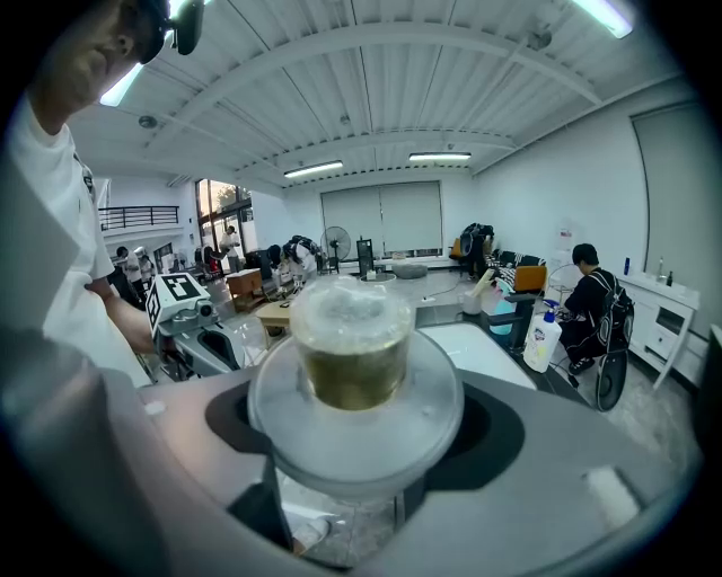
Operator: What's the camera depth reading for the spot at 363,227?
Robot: Judging by eye, the spot at 363,227 is 5.00 m from the camera.
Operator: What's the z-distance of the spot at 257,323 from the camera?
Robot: From the viewpoint of this photo, the spot at 257,323 is 2.55 m away.
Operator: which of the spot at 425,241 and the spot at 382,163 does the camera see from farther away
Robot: Of the two, the spot at 425,241 and the spot at 382,163, the farther is the spot at 425,241.
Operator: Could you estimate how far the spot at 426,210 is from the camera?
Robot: Relative to the camera, the spot at 426,210 sits at a depth of 4.59 m.
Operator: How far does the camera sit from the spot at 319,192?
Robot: The depth of the spot at 319,192 is 4.70 m.
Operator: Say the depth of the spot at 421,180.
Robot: From the viewpoint of this photo, the spot at 421,180 is 4.27 m away.
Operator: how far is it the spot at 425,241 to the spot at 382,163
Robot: A straight line from the spot at 425,241 to the spot at 382,163 would be 2.52 m long.
